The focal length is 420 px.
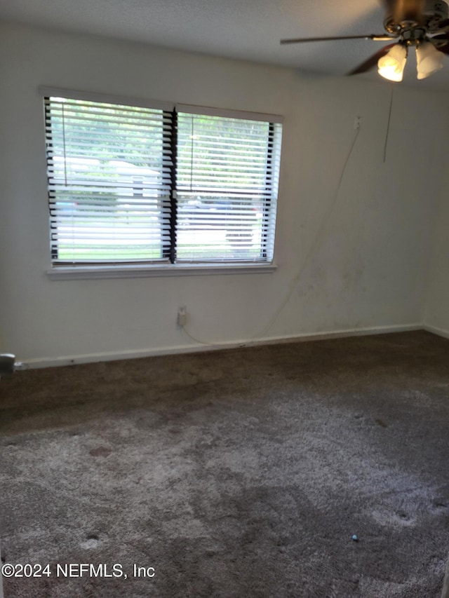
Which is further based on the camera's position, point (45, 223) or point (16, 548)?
point (45, 223)

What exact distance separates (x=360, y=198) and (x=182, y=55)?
1964 mm

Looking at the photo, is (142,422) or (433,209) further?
(433,209)

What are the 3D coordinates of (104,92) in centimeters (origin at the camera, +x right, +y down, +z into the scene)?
(-83, -143, 293)

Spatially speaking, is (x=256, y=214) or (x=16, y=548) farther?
(x=256, y=214)

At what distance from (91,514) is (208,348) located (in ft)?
6.55

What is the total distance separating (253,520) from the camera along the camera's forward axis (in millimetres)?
1779

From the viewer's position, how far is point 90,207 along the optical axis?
3064 millimetres

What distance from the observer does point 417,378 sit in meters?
3.29

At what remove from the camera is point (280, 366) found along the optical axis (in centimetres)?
339

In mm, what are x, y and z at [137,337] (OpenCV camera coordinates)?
(-707, 312, 3420)

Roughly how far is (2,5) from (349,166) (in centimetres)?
279

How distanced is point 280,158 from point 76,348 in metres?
2.25

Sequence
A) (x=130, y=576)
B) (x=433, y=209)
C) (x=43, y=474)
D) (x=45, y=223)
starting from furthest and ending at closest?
(x=433, y=209) → (x=45, y=223) → (x=43, y=474) → (x=130, y=576)

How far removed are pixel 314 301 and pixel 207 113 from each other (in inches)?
74.8

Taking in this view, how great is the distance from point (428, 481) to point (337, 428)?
567mm

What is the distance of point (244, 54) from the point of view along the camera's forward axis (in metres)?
3.07

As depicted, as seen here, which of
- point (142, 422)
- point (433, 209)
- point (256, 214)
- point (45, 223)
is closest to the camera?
point (142, 422)

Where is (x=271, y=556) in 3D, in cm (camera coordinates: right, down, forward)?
(18, 98, 161)

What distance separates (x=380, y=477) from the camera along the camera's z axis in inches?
82.7

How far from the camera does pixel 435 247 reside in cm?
439

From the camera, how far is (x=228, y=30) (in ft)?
8.62

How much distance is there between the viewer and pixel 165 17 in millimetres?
2457
